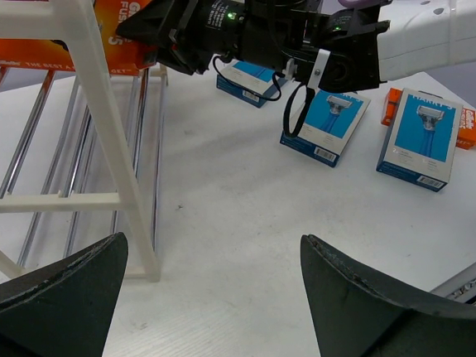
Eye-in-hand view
gripper tip distance to the orange box seen at x=129, y=57 (millimetres) = 320
